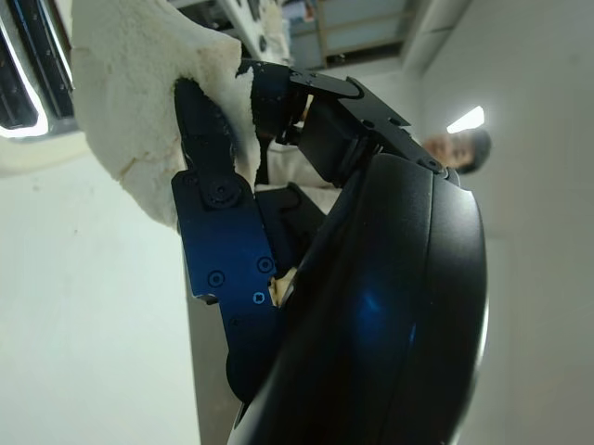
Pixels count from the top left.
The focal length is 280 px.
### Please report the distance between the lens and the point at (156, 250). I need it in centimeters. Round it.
56 cm

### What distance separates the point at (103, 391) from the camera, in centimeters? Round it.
42 cm

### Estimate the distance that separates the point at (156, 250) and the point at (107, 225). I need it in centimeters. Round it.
13 cm

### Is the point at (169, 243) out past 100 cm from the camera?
no

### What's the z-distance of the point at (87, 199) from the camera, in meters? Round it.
0.42 m

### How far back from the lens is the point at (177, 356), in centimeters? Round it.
60 cm

